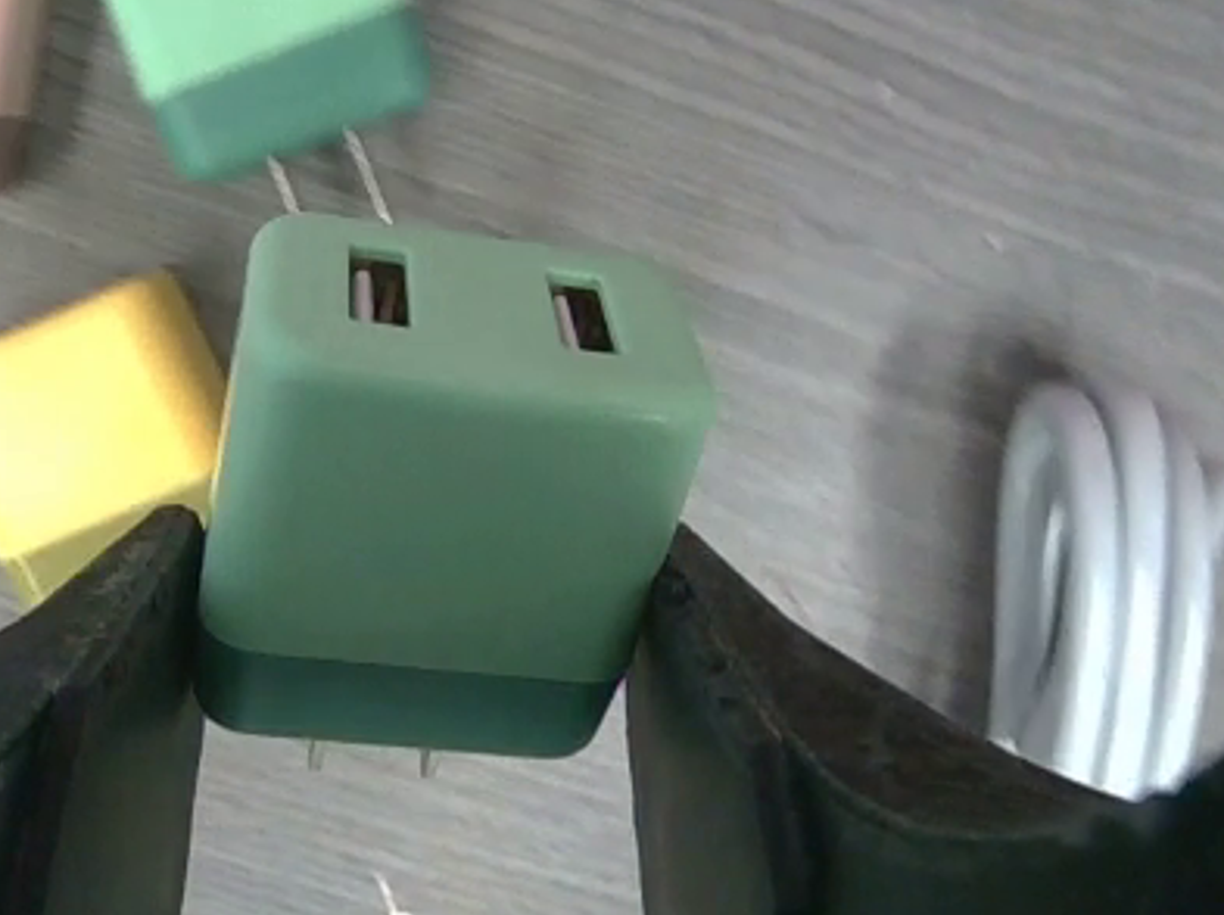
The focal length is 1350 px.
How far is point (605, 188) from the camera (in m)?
0.222
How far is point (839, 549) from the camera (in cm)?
23.5
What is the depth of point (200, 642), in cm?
12.4
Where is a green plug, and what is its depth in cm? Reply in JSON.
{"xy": [471, 393], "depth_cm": 10.5}
